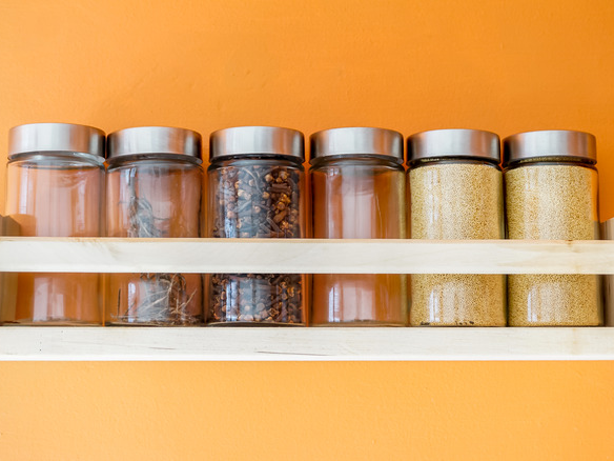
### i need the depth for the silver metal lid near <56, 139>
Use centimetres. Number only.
69.7

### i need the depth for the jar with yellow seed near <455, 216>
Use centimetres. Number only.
69.9

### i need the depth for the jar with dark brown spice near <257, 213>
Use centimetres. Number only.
69.4

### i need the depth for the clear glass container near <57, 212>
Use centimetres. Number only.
70.3

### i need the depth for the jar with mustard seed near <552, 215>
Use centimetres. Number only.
70.4

